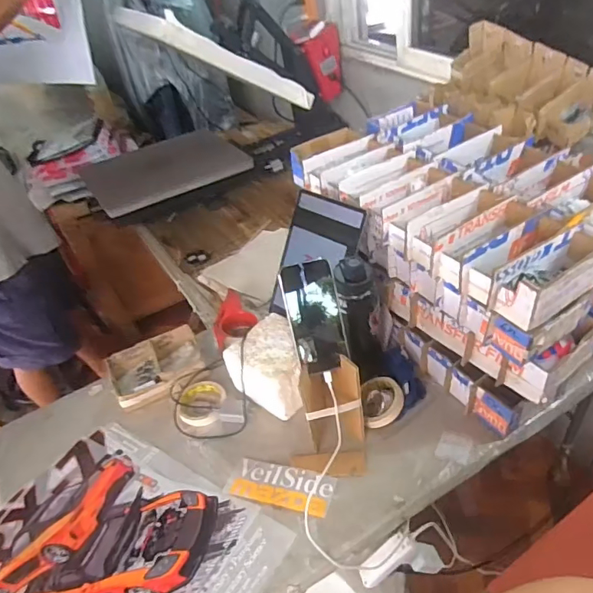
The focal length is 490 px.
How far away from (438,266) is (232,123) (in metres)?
1.907

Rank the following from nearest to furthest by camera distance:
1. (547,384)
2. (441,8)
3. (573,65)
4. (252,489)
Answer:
(547,384), (252,489), (573,65), (441,8)

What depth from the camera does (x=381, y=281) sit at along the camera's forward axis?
0.970 meters

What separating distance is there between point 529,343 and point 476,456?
0.778 ft

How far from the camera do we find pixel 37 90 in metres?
2.526

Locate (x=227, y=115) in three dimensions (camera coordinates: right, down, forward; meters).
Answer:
(-0.300, -0.811, 2.419)

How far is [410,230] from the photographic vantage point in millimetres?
796

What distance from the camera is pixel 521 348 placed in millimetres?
699

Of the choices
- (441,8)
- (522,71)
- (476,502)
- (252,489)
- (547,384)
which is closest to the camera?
(547,384)

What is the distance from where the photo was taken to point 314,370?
2.505 ft

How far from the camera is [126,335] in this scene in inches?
95.40

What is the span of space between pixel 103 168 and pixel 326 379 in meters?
1.239

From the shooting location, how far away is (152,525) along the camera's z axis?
0.807 m

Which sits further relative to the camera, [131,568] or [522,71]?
[522,71]

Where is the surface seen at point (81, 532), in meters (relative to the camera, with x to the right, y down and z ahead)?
(-0.354, 0.397, 0.825)

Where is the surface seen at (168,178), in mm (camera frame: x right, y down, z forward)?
(-411, -379, 1749)

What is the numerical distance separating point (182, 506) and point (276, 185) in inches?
48.13

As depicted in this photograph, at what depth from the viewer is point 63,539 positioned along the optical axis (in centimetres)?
81.7

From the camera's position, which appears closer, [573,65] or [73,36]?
[573,65]

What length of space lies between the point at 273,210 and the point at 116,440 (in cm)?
92.1

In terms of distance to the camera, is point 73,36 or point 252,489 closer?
point 252,489

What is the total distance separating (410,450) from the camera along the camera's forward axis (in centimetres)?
82.1

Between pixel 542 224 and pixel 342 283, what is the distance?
12.85 inches
